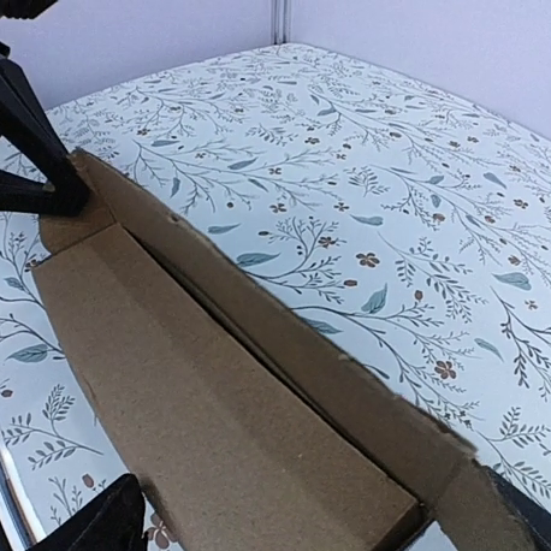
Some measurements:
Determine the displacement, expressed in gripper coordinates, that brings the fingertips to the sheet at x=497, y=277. 156 mm to the right, then 32 mm down, then 211 mm forward
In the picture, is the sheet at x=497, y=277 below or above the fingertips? above
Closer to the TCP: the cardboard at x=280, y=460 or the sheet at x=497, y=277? cardboard
